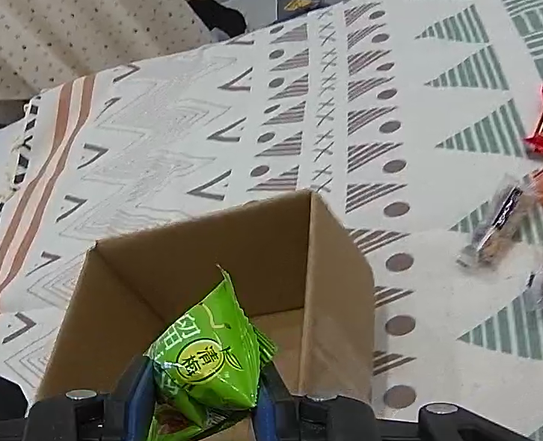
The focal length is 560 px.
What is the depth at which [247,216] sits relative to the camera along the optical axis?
0.981ft

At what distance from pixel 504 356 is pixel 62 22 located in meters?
0.808

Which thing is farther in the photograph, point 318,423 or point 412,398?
point 412,398

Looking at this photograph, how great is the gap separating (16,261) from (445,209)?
17.97 inches

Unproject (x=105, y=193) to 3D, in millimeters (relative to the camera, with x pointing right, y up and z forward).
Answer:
(-181, 30, 592)

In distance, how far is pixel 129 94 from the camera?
68.9 cm

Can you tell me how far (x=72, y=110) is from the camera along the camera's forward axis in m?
0.735

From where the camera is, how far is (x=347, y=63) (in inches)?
21.42

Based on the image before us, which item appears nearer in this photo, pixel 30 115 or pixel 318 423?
pixel 318 423

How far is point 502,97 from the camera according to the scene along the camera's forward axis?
41.7 cm

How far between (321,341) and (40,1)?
2.551ft

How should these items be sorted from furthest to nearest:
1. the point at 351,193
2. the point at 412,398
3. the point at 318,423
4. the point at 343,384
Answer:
the point at 351,193 > the point at 412,398 > the point at 343,384 > the point at 318,423

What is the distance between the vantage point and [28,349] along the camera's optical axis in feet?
1.533

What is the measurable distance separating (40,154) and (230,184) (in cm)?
35.4

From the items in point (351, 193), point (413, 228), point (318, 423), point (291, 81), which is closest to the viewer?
point (318, 423)

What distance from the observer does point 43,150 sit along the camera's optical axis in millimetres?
711

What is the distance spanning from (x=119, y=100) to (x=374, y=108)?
14.37 inches

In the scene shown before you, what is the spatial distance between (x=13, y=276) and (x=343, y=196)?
369 mm

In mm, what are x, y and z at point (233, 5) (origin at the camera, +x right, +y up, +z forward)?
(-119, 753, 1853)

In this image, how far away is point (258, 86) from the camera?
593mm

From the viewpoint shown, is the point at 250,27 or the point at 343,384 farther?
the point at 250,27

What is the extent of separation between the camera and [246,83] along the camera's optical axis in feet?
1.984

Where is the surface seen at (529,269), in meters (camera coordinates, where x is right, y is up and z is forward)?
(0.156, -0.028, 0.309)
